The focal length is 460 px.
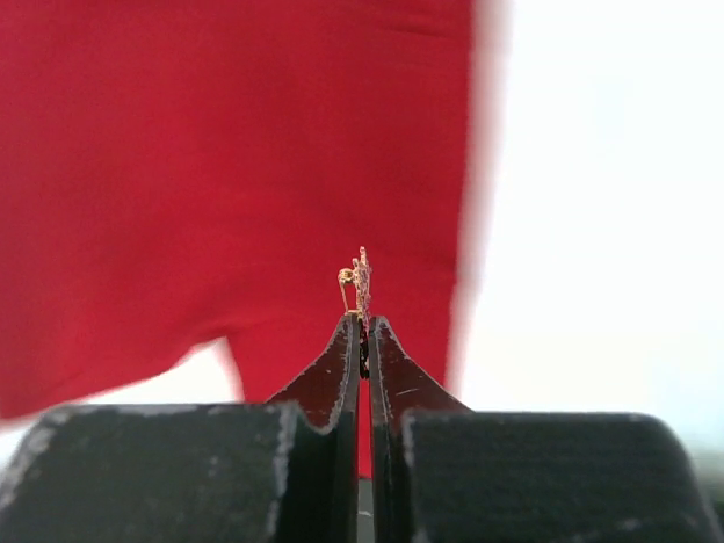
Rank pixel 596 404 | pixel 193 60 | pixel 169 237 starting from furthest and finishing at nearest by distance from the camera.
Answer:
1. pixel 169 237
2. pixel 193 60
3. pixel 596 404

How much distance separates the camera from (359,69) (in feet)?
0.98

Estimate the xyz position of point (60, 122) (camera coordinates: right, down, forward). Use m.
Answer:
(-0.261, -0.129, 0.396)

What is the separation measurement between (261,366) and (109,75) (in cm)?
26.6

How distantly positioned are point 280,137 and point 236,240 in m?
0.09

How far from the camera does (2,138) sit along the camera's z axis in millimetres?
422

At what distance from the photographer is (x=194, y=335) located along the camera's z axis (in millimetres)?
390

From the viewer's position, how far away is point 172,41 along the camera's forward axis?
343mm

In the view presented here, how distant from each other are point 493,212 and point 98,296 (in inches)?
14.23

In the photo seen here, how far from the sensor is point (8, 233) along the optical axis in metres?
0.45

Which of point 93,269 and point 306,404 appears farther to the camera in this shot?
point 93,269

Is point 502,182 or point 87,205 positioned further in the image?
point 87,205

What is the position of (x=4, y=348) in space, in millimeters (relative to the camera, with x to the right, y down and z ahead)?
(-382, 82, 484)

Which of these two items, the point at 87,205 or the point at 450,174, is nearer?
the point at 450,174

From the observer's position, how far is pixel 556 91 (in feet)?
0.87

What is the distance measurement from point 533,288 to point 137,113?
0.33m

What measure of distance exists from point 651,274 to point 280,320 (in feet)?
0.85

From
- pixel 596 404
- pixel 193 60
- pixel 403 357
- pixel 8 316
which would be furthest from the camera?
pixel 8 316

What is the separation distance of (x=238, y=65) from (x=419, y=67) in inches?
5.28

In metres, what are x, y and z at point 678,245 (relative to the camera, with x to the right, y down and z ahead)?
(0.184, -0.015, 0.259)

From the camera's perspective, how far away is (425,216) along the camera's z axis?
30.1cm

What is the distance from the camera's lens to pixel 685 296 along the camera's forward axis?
26.3 centimetres

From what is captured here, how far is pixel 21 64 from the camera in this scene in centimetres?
39.7
